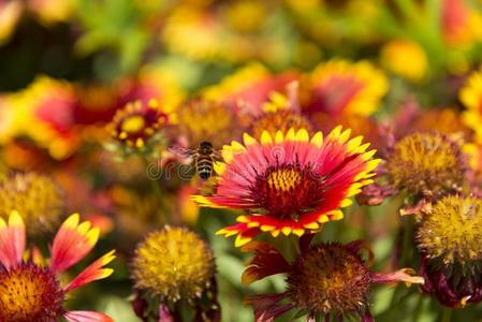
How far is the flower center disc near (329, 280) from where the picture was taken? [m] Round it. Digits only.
0.43

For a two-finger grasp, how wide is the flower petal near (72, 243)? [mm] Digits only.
13

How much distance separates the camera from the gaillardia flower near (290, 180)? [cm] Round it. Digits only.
44

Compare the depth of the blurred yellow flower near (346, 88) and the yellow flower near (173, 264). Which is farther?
blurred yellow flower

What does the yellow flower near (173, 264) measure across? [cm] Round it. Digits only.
3

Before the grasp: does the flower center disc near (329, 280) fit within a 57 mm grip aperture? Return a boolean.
True

